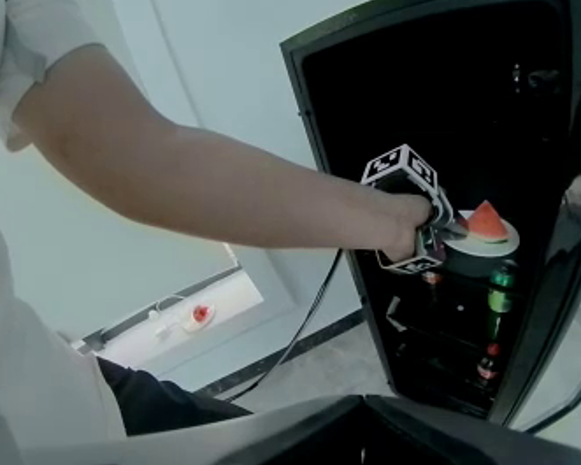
**Question:** How far does the camera sit from the plate at [481, 248], in inches?
**Answer:** 14.6

**Question:** How far does the camera sit from the point at [148, 283], in inches?
**Answer:** 40.7

**Question:** How far does the camera sit from the point at [394, 181], in inches?
**Answer:** 12.5

**Question:** How far does the camera sit from the point at [257, 321], in inches?
**Answer:** 39.6

**Question:** How far does the camera sit from the point at [545, 365], in inches?
**Answer:** 8.0

**Question:** How far does the camera sit from the point at [271, 353], in inches?
**Answer:** 43.3

